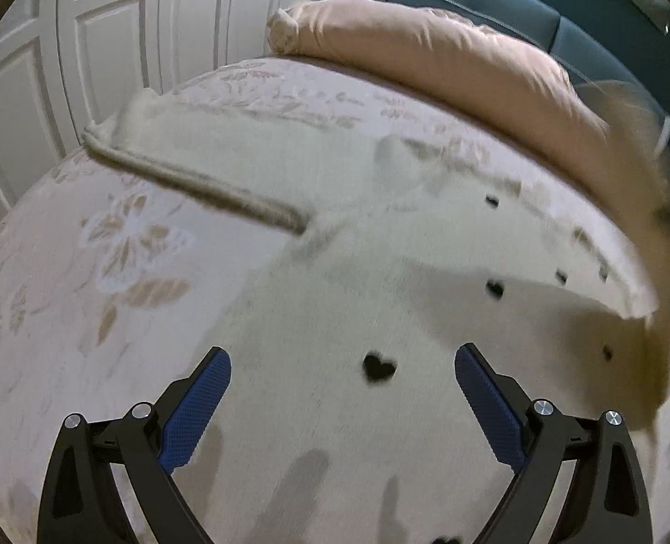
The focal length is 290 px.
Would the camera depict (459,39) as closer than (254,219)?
No

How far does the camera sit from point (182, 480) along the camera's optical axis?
10.4 centimetres

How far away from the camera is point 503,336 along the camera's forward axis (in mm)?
193

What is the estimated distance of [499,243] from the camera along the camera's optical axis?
256 millimetres

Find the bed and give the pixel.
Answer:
[66, 311]

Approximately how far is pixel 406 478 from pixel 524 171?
18.80 inches

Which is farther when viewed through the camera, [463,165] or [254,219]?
[463,165]

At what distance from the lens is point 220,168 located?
0.787 ft

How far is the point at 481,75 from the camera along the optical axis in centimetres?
42.3

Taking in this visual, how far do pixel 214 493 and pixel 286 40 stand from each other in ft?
2.39

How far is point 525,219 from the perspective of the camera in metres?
0.30

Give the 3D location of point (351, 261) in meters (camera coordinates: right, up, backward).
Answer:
(0.012, 0.008, -0.208)

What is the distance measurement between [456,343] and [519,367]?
0.06 m

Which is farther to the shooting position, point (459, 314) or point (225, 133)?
point (225, 133)

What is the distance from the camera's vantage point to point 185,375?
0.14 metres

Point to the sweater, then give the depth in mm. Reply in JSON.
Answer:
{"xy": [325, 321], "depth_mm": 177}

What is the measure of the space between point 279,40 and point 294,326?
2.087 feet

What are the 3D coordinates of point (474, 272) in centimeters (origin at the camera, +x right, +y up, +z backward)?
(12.0, 0.0, -22.6)

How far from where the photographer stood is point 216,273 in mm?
180
